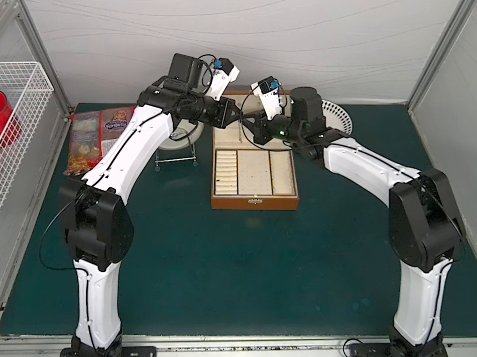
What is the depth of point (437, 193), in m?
0.54
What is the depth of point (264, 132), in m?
0.83
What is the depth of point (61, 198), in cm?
52.3
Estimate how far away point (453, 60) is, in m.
1.07
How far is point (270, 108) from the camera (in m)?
0.83
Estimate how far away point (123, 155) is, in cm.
56.7
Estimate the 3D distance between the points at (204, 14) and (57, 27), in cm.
42.5
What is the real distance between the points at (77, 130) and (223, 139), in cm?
45.1
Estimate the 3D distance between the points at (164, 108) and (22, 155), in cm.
30.2
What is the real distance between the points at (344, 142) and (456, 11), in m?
0.62
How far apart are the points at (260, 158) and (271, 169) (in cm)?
4.7
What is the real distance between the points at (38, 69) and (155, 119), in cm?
33.1
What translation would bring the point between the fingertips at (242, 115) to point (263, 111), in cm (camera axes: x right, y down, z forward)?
4.6, -0.6, -3.4
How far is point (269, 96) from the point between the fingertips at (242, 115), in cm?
8.1
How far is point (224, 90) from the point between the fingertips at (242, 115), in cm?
10.3
